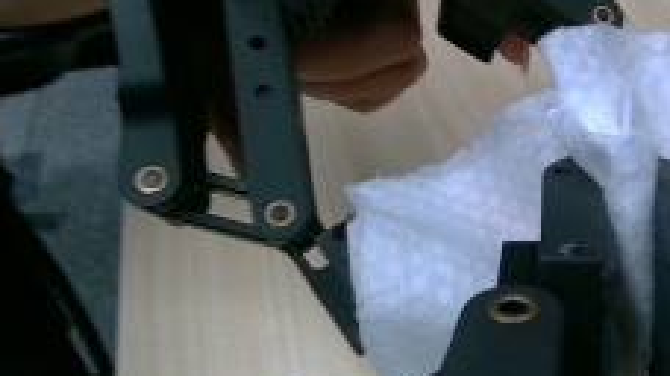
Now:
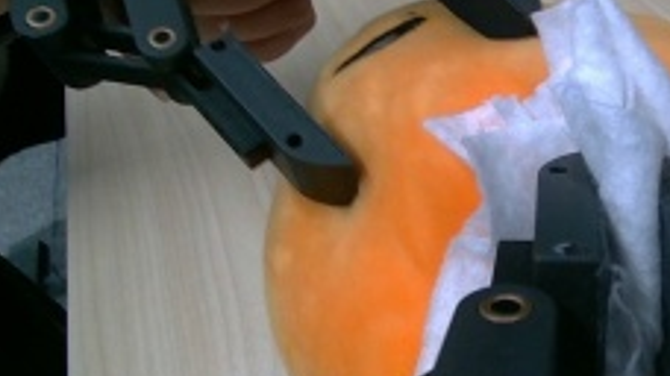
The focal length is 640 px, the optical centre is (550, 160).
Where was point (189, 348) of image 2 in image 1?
out of view
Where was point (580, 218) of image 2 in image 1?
on the gripper
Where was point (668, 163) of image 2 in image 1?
moved
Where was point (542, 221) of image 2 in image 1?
on the gripper
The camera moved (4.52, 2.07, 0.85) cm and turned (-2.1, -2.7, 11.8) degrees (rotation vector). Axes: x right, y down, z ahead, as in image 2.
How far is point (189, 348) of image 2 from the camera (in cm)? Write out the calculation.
Match in image 1: out of view, so can't triangulate
Estimated depth ≈ 21.5 cm
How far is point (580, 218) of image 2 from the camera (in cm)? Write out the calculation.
Match in image 1: it moves with the camera, so can't triangulate
Estimated depth ≈ 8.2 cm
